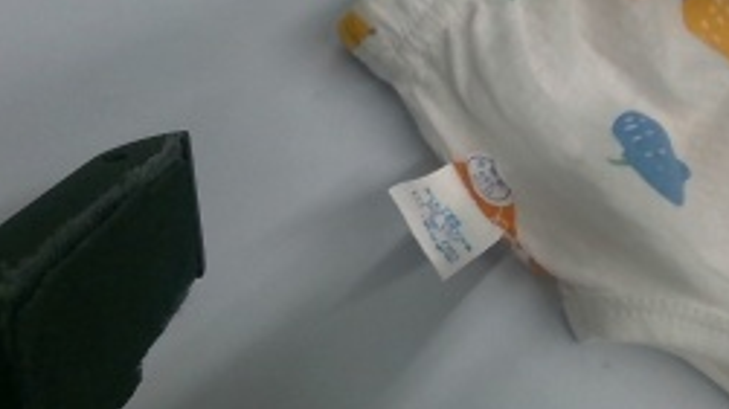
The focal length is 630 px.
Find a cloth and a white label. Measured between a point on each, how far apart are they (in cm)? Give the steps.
Cloth: at (579, 36), depth ~ 15.9 cm
White label: at (451, 227), depth ~ 13.5 cm
Gap in the image plane ~ 5.4 cm
Depth gap = 15.9 - 13.5 = 2.4 cm
Straight-line distance = sqrt(gap in the image plane**2 + depth gap**2) = sqrt(5.4**2 + 2.4**2) = 5.9 cm
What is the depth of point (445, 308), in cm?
14.3
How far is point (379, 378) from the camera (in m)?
0.131
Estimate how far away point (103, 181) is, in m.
0.071
